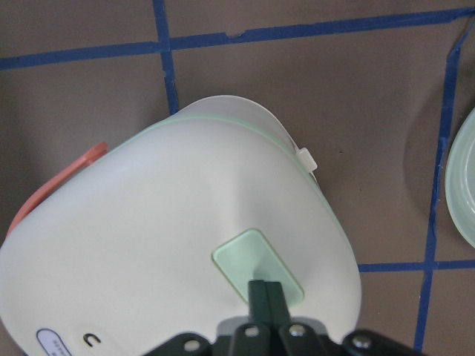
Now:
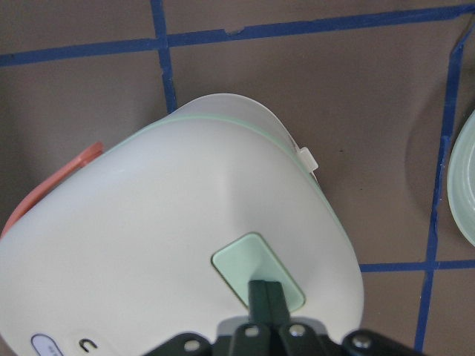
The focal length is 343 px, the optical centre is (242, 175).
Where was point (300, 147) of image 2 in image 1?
[299, 147]
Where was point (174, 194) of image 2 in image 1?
[176, 191]
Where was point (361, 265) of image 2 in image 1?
[360, 265]
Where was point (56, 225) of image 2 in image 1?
[62, 221]
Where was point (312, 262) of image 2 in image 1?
[311, 258]
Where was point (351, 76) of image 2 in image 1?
[350, 78]
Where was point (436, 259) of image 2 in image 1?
[435, 260]
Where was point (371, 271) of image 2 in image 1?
[370, 271]
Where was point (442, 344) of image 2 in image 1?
[442, 344]
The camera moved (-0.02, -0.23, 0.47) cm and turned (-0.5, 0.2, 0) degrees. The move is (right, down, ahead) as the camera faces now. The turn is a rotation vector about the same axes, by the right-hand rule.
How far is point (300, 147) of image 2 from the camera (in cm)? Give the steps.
Match in image 1: (299, 147)
Lens distortion: small
With the camera's turn undone = (299, 147) rotated by (0.5, -0.2, 0) degrees = (298, 144)
Disparity in y = 144 − 147 = -3 px, too small to triangulate
Estimated depth ≈ 31.7 cm
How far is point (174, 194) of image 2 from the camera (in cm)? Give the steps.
Match in image 1: (176, 191)
Lens distortion: small
With the camera's turn undone = (176, 191) rotated by (0.5, -0.2, 0) degrees = (175, 188)
Disparity in y = 188 − 194 = -6 px, too small to triangulate
Estimated depth ≈ 14.4 cm
